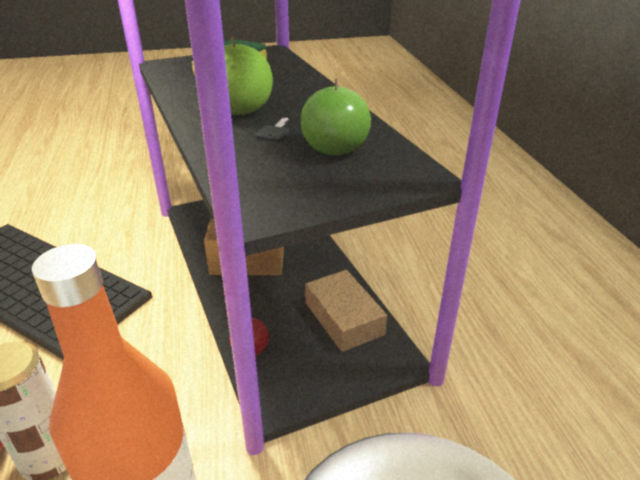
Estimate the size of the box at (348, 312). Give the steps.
True size: about 9.5 cm
Endpoints: (323, 278), (369, 340)
Apparent size = sqrt((369 - 323)^2 + (340 - 278)^2) = 77 px
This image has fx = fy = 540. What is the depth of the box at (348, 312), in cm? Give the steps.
Distance = focal length * true size / apparent size = 540 * 9.5 / 77 = 66.6 cm
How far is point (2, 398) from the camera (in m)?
0.43
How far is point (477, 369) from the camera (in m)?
0.61
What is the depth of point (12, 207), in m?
0.88
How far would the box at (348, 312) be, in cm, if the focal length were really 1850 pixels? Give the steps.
Distance = focal length * true size / apparent size = 1850 * 9.5 / 77 = 228.2 cm
